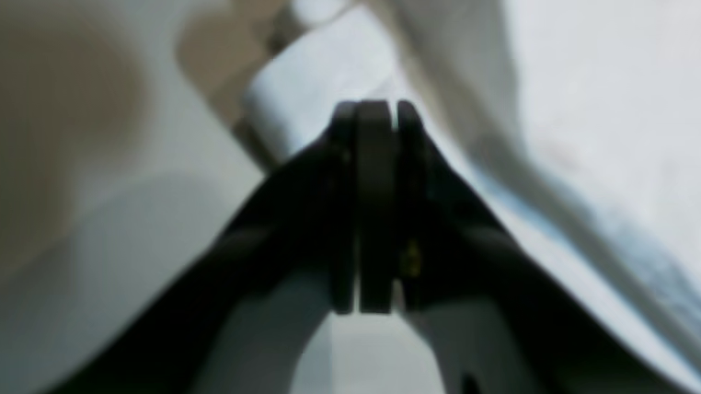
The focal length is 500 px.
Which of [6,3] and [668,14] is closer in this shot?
[6,3]

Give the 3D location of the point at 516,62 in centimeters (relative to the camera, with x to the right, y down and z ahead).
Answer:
(7.8, -6.3, 22.7)

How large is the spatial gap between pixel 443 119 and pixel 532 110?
46mm

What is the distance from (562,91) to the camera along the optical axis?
23.2 centimetres

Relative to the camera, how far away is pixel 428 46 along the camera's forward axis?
0.212m

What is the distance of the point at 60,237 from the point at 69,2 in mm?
91

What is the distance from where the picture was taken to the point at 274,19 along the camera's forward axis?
20.6 cm

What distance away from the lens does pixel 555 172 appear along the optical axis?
21.2cm

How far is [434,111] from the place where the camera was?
207 millimetres

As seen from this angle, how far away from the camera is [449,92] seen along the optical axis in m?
0.210

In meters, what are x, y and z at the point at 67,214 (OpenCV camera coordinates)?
(-0.088, 0.005, 0.160)

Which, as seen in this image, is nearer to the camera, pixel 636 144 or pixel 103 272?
pixel 103 272

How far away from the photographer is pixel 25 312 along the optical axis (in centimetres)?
14.8

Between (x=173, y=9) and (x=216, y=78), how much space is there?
1.38 inches

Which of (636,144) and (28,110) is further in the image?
(636,144)

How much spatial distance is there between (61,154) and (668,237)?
0.241 metres

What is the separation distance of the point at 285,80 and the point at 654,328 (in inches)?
6.76

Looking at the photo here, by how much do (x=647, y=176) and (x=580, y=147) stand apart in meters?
0.037

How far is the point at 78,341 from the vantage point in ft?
0.488

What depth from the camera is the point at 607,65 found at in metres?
0.248

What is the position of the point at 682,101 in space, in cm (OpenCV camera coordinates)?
(17.5, -5.0, 25.3)
